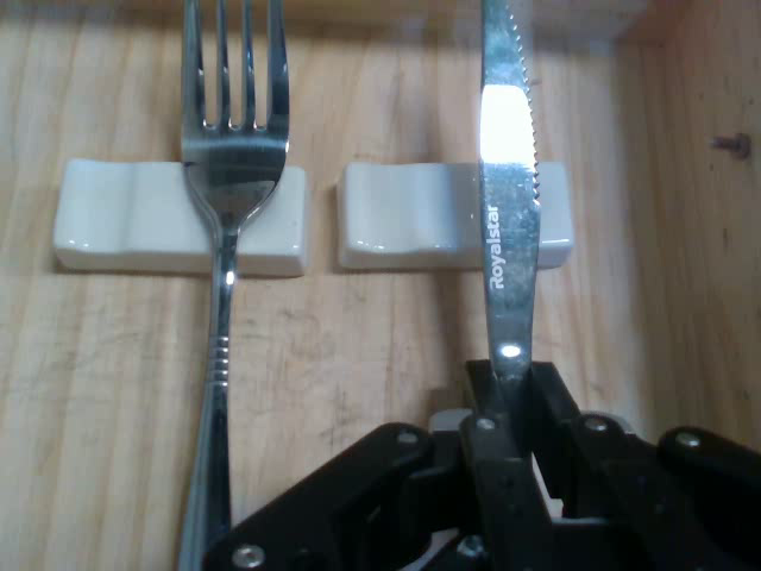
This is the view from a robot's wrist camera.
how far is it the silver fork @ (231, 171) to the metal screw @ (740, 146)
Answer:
0.155 meters
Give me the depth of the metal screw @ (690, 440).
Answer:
0.136 meters
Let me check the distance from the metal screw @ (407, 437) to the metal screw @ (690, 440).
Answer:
0.053 meters
